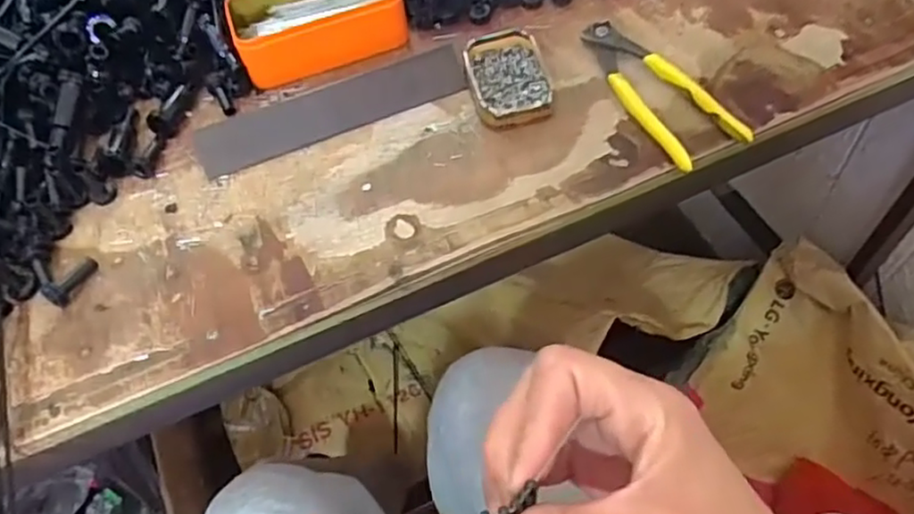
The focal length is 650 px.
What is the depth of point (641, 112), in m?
0.49
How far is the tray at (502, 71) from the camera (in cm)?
52.2
